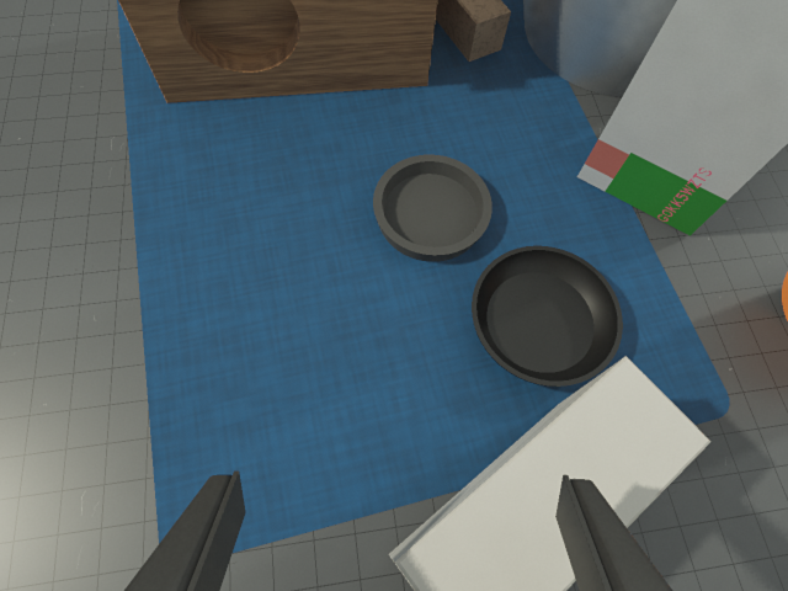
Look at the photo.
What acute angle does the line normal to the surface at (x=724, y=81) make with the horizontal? ~0 deg.
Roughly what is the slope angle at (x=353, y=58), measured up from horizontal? ~90 deg.
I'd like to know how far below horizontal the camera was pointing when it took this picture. ~66 deg.
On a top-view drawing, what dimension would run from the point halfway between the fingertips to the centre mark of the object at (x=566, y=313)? ~4 inches.
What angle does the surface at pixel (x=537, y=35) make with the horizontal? ~74 deg.
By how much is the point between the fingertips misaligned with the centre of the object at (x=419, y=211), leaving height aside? ~5 inches.
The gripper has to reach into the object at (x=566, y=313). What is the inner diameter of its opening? ~2 inches.
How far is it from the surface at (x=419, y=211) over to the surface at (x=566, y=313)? ~3 inches.
